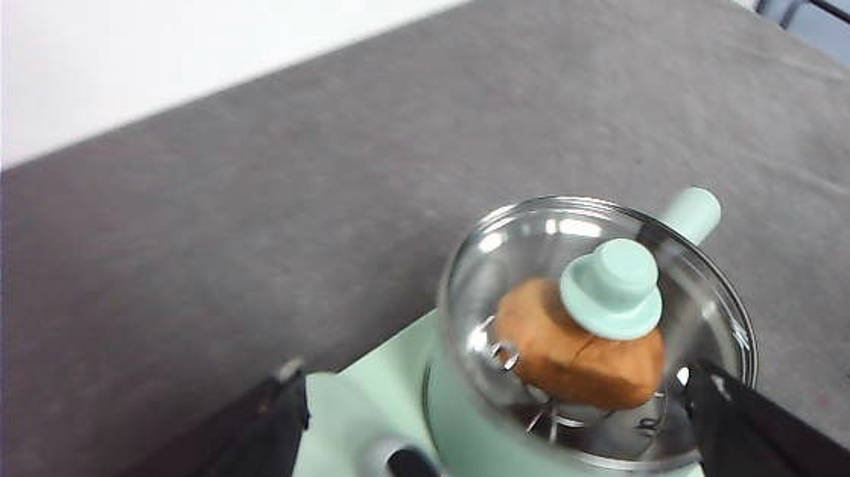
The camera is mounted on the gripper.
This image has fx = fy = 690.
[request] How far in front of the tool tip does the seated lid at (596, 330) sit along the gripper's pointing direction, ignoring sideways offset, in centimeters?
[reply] 17.1 cm
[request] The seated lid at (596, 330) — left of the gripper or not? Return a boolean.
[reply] false
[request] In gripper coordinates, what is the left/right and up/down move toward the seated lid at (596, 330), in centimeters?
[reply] 4.4 cm right, 8.6 cm down
